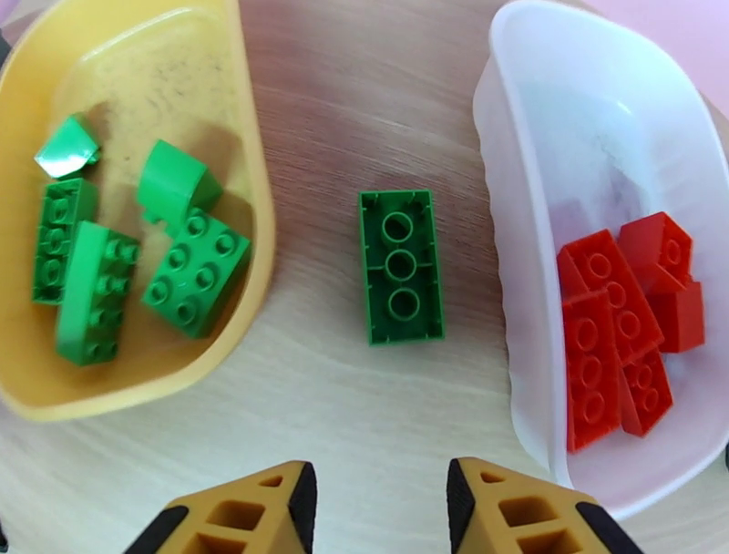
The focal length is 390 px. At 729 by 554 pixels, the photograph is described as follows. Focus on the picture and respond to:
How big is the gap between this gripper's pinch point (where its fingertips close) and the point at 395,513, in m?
0.102

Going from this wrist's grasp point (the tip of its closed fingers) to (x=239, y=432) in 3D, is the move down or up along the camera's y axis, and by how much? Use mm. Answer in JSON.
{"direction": "down", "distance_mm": 20}

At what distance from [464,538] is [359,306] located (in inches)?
4.70

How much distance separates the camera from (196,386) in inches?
6.51

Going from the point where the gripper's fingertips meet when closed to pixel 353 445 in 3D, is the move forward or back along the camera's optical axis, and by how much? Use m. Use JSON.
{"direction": "forward", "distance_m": 0.080}

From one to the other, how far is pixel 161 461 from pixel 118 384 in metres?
0.053

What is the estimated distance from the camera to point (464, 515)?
72 millimetres

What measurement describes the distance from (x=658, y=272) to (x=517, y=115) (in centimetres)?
11.0

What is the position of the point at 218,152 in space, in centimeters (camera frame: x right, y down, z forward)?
(-7.9, -6.7, 17.2)

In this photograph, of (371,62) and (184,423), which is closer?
(184,423)

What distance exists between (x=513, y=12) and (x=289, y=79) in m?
0.123

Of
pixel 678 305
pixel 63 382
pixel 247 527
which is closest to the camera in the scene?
pixel 247 527

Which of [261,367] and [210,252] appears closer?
[210,252]

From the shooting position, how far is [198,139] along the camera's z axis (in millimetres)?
172

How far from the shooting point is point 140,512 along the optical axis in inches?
6.04

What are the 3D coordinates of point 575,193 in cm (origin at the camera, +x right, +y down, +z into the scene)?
(11.3, -5.3, 19.1)

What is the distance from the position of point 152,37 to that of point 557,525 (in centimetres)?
30.2

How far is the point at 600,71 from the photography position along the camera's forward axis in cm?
17.6

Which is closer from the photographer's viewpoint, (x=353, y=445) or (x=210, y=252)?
(x=210, y=252)

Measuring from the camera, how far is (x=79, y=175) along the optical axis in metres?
0.159

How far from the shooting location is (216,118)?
17.3cm

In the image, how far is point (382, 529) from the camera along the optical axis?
0.548ft

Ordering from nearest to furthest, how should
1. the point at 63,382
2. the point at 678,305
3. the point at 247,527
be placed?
the point at 247,527 < the point at 63,382 < the point at 678,305

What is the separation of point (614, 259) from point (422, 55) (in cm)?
15.5

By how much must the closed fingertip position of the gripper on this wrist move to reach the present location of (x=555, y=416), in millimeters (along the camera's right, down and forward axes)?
(59, -5, 24)

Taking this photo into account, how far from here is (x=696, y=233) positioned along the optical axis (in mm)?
171

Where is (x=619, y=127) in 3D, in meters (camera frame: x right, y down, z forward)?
(0.165, -0.108, 0.200)
